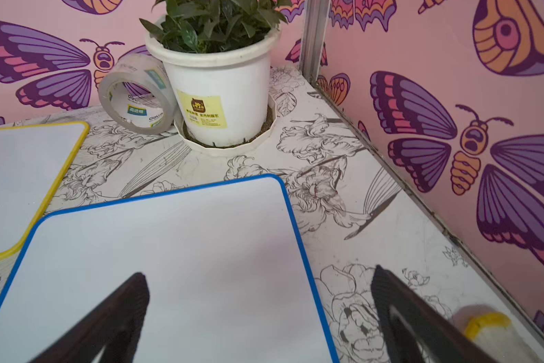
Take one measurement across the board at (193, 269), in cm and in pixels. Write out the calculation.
Real size ~ 31.0 cm
Edge pixels: (13, 269), (310, 269)
Size in the image = 310 - 13 = 297 px
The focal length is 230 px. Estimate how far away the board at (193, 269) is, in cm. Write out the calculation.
Distance = focal length * real size / size in the image = 230 * 31.0 / 297 = 24.0 cm
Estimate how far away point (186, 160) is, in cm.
33.7
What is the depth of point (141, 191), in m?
0.30
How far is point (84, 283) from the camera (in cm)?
23.3
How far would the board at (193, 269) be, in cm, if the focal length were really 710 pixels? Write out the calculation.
Distance = focal length * real size / size in the image = 710 * 31.0 / 297 = 74.1 cm
